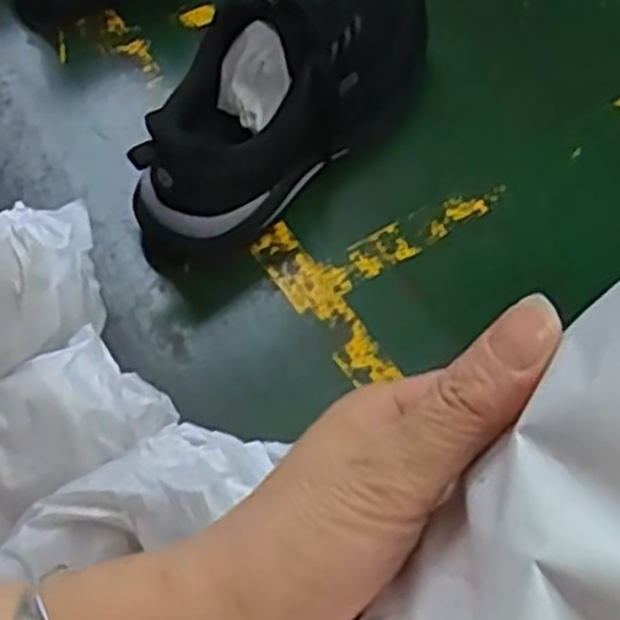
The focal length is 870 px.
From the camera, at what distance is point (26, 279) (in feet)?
1.611

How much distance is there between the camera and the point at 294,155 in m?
0.646

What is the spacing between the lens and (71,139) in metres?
0.720

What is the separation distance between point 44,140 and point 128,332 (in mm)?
197

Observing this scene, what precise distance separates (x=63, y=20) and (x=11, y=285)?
40.3 cm

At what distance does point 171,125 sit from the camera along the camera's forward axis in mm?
573

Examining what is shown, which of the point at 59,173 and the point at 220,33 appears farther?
the point at 59,173

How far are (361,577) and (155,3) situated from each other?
0.724m

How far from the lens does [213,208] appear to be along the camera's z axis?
626 millimetres

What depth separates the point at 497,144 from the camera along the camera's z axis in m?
0.777

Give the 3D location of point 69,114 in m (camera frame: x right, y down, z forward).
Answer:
(-0.209, -0.170, 0.745)

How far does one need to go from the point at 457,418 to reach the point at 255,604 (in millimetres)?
68

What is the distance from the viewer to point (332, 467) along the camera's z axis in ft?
0.747

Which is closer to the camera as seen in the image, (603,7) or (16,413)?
(16,413)

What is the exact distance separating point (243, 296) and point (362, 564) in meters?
0.475

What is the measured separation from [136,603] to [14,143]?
57.8cm

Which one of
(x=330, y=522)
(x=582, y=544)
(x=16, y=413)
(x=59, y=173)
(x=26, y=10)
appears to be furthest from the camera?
(x=26, y=10)

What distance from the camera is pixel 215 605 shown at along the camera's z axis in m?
0.218

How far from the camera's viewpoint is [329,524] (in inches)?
8.50

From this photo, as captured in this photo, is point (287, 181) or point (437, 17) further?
point (437, 17)

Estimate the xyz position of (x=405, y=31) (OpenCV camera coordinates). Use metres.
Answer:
(0.077, -0.225, 0.713)

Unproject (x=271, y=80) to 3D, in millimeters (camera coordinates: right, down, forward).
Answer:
(-28, -166, 630)

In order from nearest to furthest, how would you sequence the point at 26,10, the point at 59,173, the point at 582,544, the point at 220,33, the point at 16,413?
1. the point at 582,544
2. the point at 16,413
3. the point at 220,33
4. the point at 59,173
5. the point at 26,10
